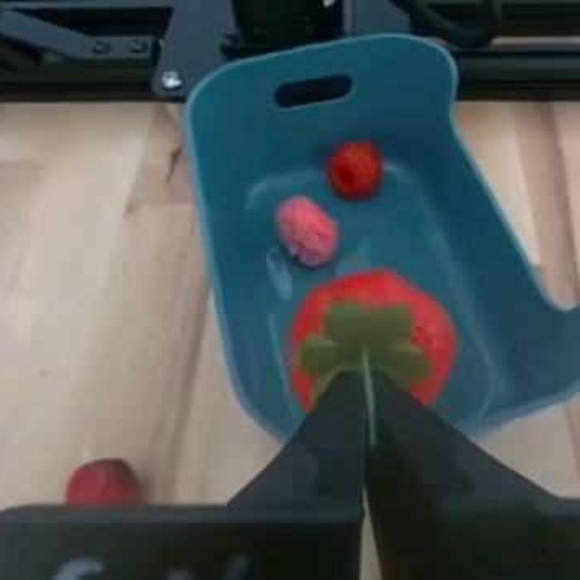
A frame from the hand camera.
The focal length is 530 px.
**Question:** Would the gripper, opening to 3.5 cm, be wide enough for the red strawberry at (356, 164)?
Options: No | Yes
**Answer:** Yes

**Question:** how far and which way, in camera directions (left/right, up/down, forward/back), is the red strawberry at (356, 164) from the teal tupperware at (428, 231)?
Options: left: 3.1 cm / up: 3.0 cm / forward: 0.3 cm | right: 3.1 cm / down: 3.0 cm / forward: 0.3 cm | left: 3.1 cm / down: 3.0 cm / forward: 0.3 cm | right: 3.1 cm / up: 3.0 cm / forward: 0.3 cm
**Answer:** left: 3.1 cm / up: 3.0 cm / forward: 0.3 cm

